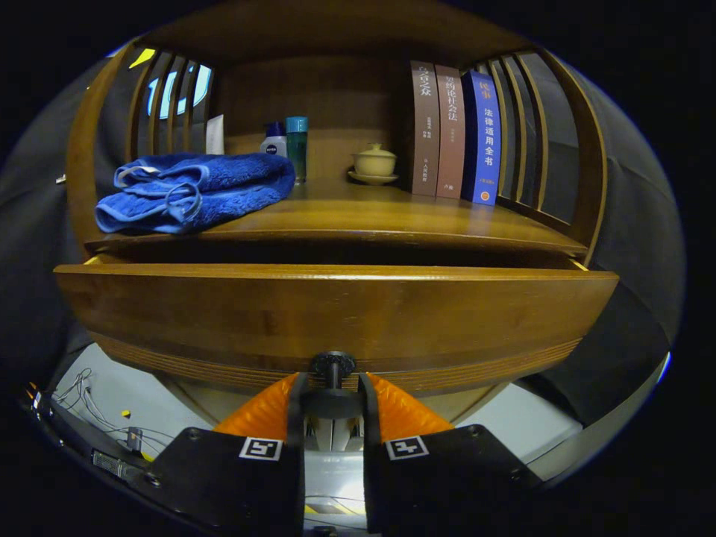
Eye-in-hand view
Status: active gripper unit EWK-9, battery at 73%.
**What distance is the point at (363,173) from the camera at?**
37.4 centimeters

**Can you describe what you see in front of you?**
My gripper is at the dark knob of a wooden drawer, which is slightly open. On the shelf above it are a folded cloth, a couple of bottles, a small lidded cup on a saucer and three upright books. Dark fabric hangs around the furniture, and some cables lie on the pale floor at the lower left.

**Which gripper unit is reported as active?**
The active gripper unit is EWK-9.

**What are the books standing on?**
A wooden shelf above a drawer

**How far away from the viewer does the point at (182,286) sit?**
10.3 centimeters

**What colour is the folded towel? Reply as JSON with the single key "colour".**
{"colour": "blue"}

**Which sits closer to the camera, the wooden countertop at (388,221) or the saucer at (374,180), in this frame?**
the wooden countertop

